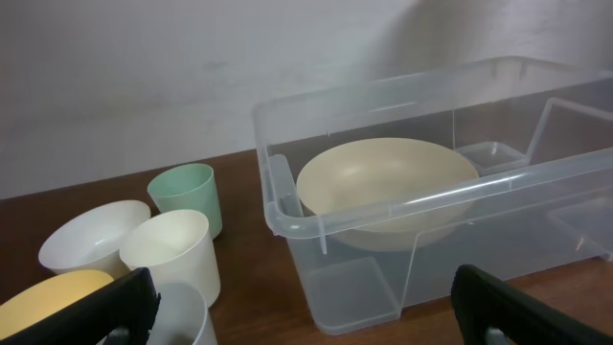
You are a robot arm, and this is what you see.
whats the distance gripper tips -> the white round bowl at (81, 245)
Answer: ~42.4 cm
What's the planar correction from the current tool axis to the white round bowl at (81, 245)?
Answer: left: 29.2 cm, down: 18.7 cm
